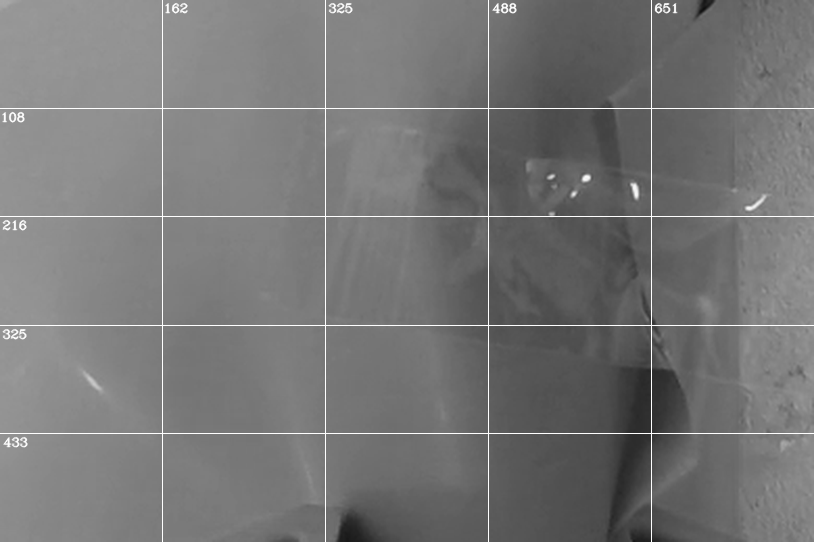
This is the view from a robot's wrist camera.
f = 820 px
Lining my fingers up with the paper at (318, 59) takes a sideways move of 0.6 inches left.
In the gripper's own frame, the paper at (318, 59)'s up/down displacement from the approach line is 2.0 inches up.
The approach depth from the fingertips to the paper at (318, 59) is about 0.9 inches.
